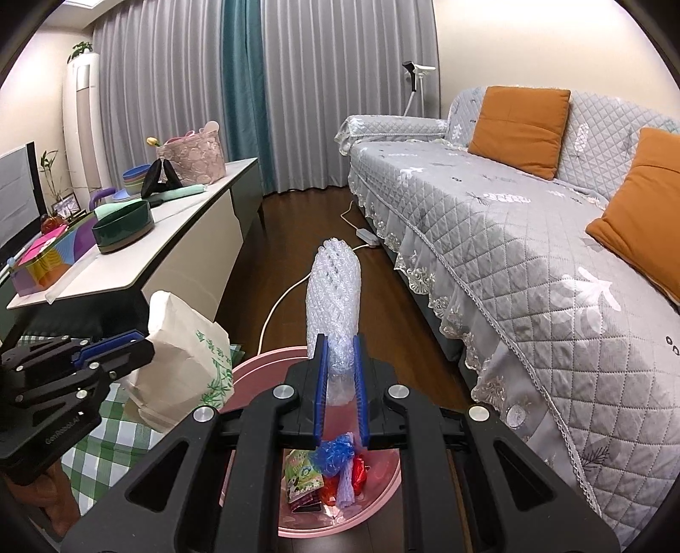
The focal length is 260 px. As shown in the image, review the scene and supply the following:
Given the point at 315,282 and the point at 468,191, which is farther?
the point at 468,191

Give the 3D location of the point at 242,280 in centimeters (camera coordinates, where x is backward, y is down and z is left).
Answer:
(-101.1, 0.3, 39.7)

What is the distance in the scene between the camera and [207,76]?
54.19 inches

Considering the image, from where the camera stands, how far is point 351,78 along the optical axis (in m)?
1.602

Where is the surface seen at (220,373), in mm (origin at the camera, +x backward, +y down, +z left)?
(-188, 77, 98)

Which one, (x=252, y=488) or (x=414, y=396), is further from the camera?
(x=414, y=396)

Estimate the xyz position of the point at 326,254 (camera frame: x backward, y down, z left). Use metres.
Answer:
(-0.158, -0.015, 0.008)

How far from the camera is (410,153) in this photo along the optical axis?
96.7 centimetres

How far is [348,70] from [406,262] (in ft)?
5.916

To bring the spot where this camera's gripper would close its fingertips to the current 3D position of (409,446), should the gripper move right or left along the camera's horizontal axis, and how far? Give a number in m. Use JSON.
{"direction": "right", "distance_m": 0.017}

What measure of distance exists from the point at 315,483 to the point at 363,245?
38.85 inches

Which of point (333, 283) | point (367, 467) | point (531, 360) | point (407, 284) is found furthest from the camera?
point (407, 284)

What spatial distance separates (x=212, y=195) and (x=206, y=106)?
1.622 metres

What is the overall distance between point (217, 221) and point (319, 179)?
62.19 inches

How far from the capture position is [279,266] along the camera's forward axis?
3.553 feet

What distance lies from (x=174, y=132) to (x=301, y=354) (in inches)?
87.08

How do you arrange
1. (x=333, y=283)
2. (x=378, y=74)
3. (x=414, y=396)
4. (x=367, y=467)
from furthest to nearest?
(x=378, y=74)
(x=367, y=467)
(x=333, y=283)
(x=414, y=396)

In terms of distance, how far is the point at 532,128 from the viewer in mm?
677

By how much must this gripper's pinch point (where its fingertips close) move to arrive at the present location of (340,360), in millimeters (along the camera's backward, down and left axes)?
(13, 1, 1)

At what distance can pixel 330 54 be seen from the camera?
1.464 metres

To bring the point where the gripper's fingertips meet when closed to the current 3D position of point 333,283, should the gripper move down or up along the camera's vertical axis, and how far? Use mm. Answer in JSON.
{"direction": "up", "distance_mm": 34}

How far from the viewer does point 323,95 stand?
165.7 cm

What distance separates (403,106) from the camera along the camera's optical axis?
1758mm

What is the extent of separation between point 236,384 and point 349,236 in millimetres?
1051

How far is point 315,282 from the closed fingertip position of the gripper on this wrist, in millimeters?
44

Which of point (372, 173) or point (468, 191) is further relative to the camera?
point (372, 173)

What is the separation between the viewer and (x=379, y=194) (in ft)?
3.066
